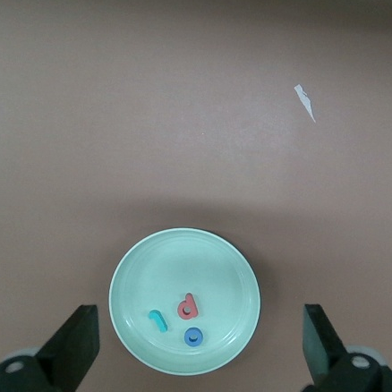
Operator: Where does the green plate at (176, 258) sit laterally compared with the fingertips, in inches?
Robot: left 2.1 inches
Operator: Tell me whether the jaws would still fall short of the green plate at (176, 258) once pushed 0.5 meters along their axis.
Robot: no
